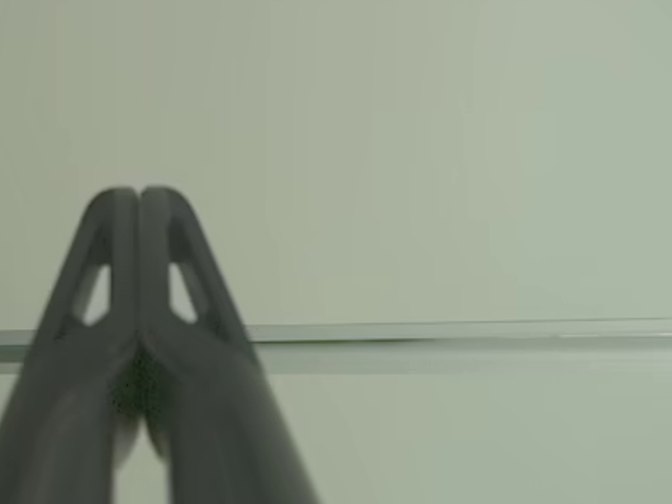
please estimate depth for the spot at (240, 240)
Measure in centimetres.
84.1 centimetres
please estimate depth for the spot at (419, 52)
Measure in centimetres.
73.4 centimetres
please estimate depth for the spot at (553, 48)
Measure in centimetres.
75.3 centimetres
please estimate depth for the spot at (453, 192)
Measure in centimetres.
84.3 centimetres
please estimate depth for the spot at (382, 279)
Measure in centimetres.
90.6 centimetres
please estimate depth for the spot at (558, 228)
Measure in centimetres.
89.4 centimetres
